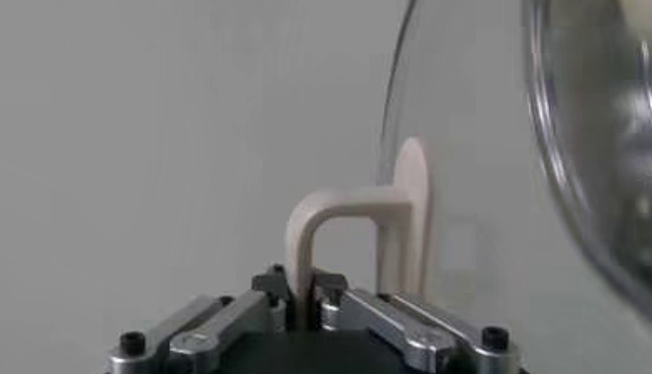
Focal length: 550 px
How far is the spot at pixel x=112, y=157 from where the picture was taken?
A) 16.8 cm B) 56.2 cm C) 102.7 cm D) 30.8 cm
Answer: B
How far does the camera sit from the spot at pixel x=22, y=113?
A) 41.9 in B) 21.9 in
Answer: B
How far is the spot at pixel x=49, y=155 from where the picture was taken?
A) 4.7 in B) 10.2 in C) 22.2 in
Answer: C
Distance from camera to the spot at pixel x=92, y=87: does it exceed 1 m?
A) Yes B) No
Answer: B
